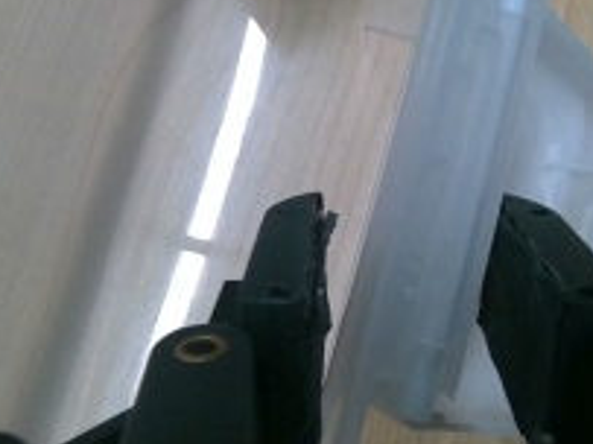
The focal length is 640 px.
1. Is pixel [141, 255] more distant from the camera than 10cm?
yes
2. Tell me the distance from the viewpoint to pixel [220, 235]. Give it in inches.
7.1
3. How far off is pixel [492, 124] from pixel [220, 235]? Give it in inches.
4.4
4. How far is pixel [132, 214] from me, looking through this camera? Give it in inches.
7.2
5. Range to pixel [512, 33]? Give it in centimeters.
8.1
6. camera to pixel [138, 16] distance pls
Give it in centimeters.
19.0
